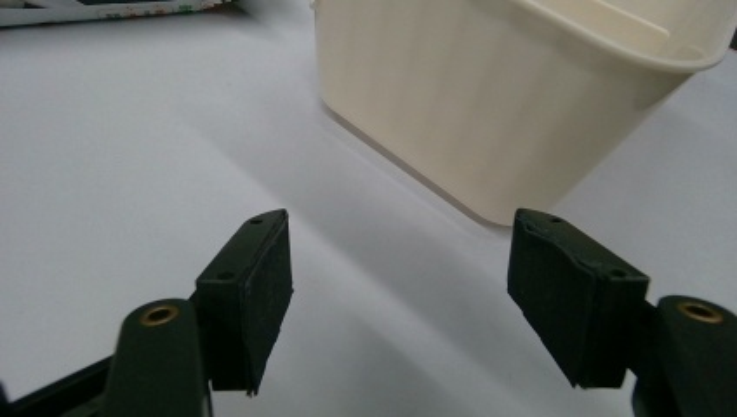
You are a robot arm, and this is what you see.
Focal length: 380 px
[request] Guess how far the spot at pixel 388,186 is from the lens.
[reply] Its depth is about 181 mm.
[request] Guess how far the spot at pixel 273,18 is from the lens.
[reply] Its depth is about 250 mm.
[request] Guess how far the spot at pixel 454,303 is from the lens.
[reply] Its depth is about 151 mm.
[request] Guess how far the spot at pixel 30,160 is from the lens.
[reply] Its depth is about 155 mm.
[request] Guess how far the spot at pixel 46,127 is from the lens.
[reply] Its depth is about 166 mm.
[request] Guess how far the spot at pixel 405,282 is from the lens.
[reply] Its depth is about 152 mm.
